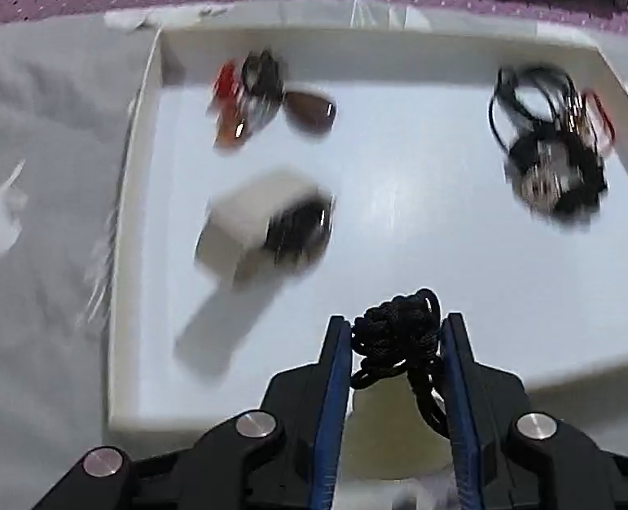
Q: What's the depth of the point at x=33, y=180 in this frame (centimetres)? Leave out the unit.
A: 26.6
Q: Estimate the distance from the camera to the point at x=470, y=173. (Unit: centimetres) Leave out the unit.
A: 29.1
Q: Which is the more distant of the point at x=175, y=106 and the point at x=120, y=436?
A: point at x=175, y=106
Q: From the camera, how far is the point at x=81, y=224 (centimetres)? Leave out the unit.
A: 25.5
Q: Is the point at x=72, y=334 less than 40 cm away from where the picture was taken? Reply YES or NO.
A: YES
Q: distance the point at x=120, y=436 and the point at x=72, y=334
(Unit: centimetres) Leave out the unit.
A: 5.6
